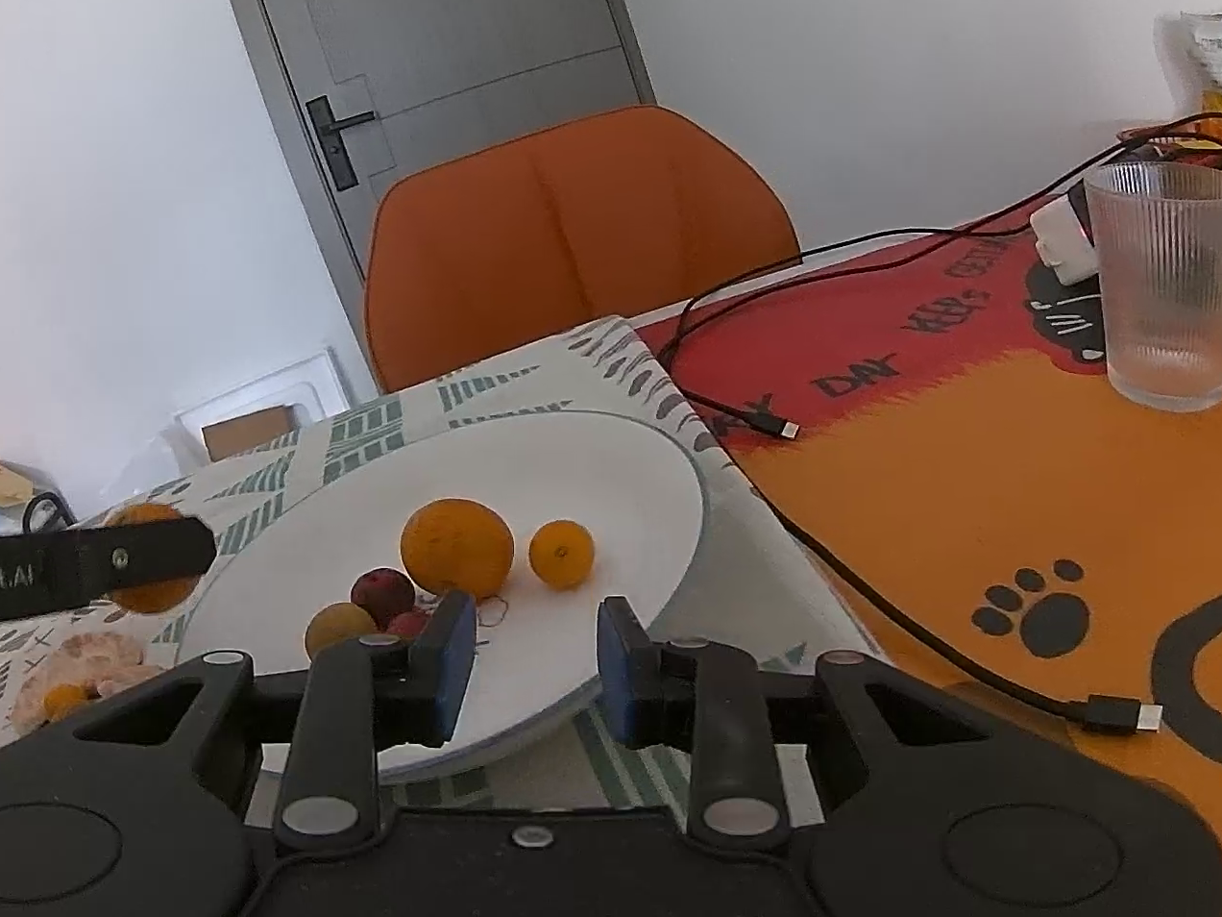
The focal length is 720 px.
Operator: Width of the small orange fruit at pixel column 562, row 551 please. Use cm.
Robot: 2.5 centimetres.
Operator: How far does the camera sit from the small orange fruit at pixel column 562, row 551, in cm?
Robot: 26.0 centimetres.
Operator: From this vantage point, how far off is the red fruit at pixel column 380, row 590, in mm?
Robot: 270 millimetres.
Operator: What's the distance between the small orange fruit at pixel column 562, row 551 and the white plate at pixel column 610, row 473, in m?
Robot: 0.042 metres.
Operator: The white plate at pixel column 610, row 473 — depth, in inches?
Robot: 11.2 inches.
